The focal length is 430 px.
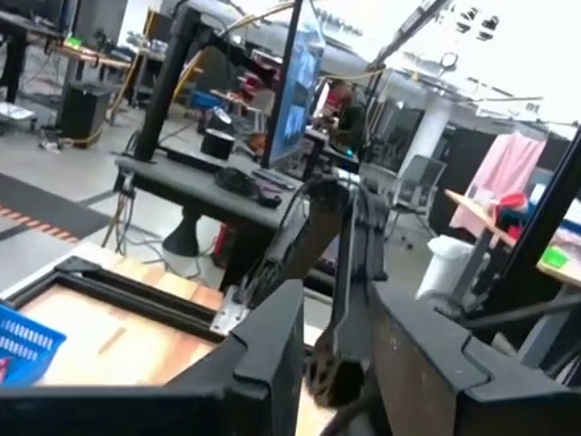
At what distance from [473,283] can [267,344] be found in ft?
12.957

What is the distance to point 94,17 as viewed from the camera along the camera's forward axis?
496.9 centimetres

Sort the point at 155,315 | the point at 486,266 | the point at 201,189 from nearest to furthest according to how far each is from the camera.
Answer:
the point at 155,315 → the point at 201,189 → the point at 486,266

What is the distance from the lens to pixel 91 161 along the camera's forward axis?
4.051 meters

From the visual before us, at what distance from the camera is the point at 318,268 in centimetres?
104.0

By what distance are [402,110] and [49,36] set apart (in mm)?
3825

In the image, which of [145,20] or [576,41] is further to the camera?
[145,20]

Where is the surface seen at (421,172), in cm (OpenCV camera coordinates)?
(158.8, -55.0, 514.2)

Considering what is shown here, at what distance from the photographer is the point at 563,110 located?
4630mm

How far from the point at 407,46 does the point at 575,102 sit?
75.89 inches

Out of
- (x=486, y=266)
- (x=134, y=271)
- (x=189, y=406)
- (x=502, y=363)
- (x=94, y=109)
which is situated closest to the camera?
(x=189, y=406)

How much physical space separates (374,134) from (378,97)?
450 millimetres

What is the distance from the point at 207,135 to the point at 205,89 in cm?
484.0

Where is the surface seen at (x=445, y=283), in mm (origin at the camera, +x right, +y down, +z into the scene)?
(1273, 536, 3468)

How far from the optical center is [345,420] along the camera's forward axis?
0.309 metres

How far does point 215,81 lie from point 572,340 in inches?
197.08

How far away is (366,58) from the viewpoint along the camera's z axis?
5.074 m

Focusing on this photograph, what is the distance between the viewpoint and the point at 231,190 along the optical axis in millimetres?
1146

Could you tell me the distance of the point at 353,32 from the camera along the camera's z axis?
4.909m

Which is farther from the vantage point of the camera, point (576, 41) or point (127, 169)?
point (576, 41)

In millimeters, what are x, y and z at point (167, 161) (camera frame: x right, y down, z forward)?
(-339, -154, 1188)

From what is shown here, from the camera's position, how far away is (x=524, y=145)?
404.1 cm
